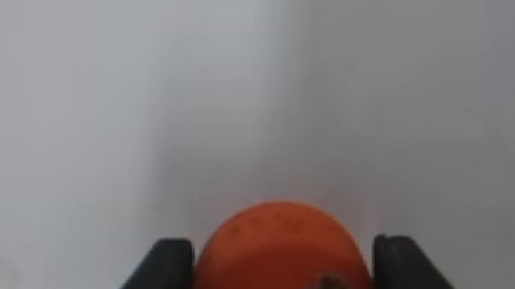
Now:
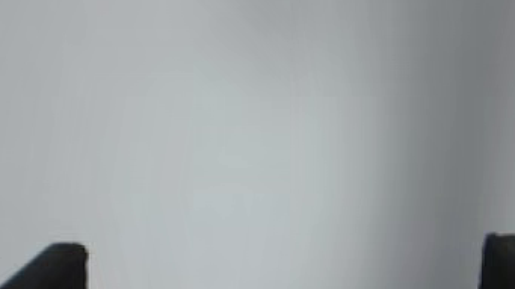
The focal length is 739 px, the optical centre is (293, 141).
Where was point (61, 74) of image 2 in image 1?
out of view
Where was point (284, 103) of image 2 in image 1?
out of view
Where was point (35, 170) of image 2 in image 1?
out of view
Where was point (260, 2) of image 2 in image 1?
out of view
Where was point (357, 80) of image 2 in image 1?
out of view
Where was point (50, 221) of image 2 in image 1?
out of view
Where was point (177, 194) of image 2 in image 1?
out of view
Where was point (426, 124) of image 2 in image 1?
out of view
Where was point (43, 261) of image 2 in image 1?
on the gripper
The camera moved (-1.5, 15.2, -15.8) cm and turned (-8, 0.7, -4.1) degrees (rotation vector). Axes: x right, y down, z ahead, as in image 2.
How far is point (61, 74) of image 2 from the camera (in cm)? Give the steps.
Match in image 1: out of view, so can't triangulate
Estimated depth ≈ 32.4 cm
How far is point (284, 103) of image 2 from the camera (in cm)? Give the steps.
Match in image 1: out of view, so can't triangulate
Estimated depth ≈ 32.2 cm
